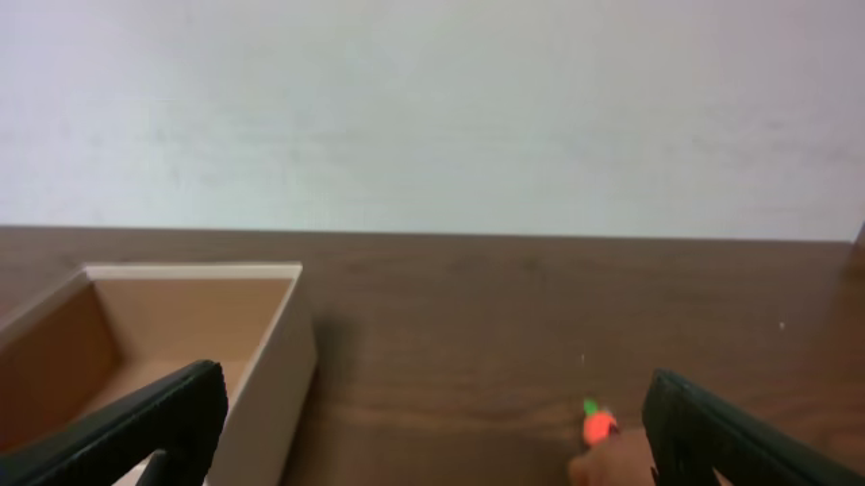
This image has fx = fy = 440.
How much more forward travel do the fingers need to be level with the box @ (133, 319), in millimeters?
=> 240 mm.
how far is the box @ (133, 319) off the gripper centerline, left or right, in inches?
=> Left by 10.1 in.
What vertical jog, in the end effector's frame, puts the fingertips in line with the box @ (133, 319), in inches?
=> Down by 5.8 in.
